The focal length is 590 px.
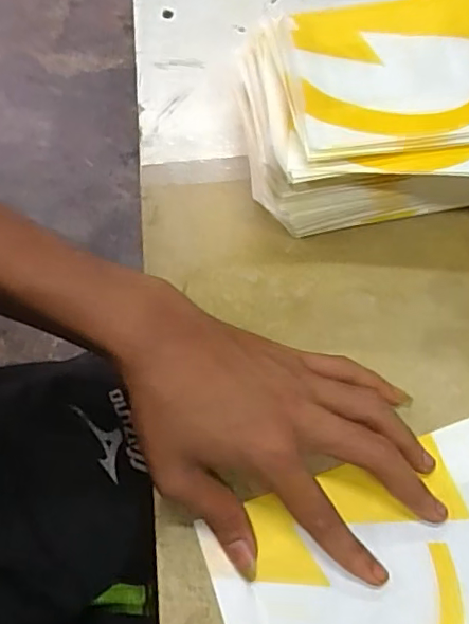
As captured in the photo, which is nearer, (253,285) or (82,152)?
(253,285)

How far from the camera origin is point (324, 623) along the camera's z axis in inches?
11.67

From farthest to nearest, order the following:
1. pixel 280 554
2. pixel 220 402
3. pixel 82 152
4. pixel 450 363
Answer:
pixel 82 152
pixel 450 363
pixel 280 554
pixel 220 402

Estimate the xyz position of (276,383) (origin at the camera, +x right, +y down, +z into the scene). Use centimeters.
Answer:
(2.1, 3.5, 29.4)

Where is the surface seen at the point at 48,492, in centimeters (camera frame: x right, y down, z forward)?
(-13.1, 12.6, 41.6)

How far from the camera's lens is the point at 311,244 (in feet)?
1.229

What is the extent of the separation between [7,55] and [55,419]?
1.296 metres

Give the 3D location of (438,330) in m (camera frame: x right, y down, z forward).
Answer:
(0.120, 0.010, 0.352)

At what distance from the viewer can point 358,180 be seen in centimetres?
32.9

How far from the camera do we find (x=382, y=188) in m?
0.337

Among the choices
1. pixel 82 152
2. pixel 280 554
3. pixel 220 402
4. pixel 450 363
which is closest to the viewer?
pixel 220 402

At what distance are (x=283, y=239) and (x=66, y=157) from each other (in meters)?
1.007

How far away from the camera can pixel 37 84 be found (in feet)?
4.526

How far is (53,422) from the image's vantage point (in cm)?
42.8

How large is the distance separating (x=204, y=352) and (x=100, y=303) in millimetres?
58

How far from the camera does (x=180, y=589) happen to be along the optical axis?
0.302m

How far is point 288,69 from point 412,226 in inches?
4.94

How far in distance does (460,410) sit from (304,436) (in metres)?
0.102

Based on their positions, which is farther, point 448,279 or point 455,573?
point 448,279

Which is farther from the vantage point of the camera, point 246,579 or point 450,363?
point 450,363

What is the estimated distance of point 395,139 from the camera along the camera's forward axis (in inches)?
11.84

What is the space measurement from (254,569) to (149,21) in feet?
1.327

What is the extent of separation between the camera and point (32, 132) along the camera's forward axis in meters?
1.312
